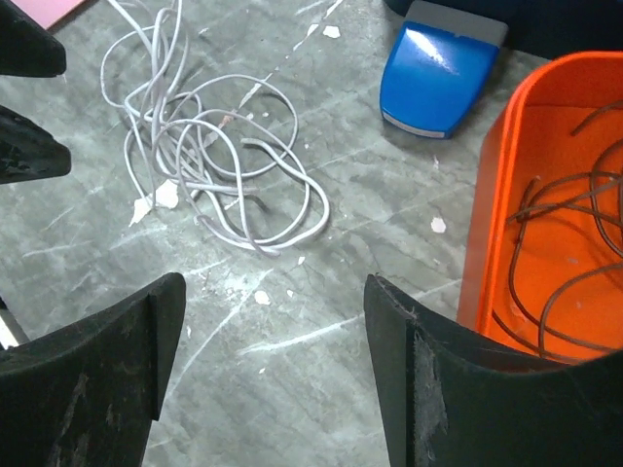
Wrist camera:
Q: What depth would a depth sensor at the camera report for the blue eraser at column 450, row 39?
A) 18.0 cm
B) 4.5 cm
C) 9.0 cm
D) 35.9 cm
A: A
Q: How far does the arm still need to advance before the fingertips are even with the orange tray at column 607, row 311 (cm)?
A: 0.6 cm
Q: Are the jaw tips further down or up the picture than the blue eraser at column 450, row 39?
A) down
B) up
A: A
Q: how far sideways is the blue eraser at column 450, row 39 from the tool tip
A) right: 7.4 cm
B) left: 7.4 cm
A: A
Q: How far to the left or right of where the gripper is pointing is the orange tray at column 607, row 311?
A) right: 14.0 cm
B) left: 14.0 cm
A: A
